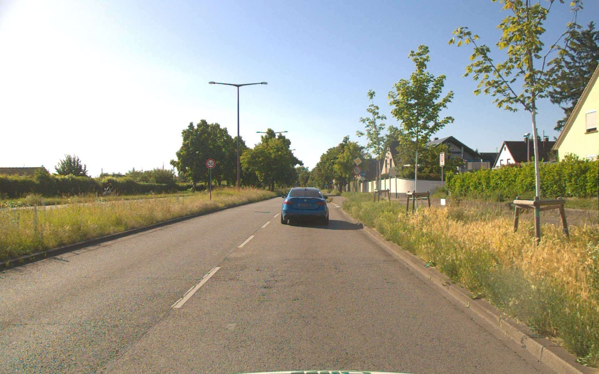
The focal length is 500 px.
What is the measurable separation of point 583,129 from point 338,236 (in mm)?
23310

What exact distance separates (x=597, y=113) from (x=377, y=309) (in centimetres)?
2948

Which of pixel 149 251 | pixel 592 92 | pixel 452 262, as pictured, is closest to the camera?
pixel 452 262

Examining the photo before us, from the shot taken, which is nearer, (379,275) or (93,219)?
(379,275)

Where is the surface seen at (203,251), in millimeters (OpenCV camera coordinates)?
(-2323, 1472, 11587)

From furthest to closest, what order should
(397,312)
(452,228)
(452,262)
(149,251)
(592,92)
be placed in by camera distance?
(592,92), (149,251), (452,228), (452,262), (397,312)

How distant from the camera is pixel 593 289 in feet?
17.1

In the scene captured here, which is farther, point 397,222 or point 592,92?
point 592,92

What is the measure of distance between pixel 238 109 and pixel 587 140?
113 ft

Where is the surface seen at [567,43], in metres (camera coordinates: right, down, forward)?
(4.28, -2.17, 8.18)

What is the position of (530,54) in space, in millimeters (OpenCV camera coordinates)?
(3676, -2008, 8176)

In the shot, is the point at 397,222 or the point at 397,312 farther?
the point at 397,222

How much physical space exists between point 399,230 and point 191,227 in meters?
8.41

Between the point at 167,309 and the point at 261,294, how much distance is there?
5.00 ft

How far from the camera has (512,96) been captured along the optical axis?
8.90 m

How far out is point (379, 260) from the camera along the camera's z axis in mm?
10587

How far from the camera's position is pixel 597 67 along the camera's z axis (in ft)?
97.7

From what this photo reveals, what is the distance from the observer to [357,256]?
36.4 feet

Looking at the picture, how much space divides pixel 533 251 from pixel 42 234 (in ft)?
32.4

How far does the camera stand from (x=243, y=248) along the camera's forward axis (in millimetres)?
12146

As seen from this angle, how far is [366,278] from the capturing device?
8583 mm

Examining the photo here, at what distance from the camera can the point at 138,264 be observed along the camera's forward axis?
9497 mm

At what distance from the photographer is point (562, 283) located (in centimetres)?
586
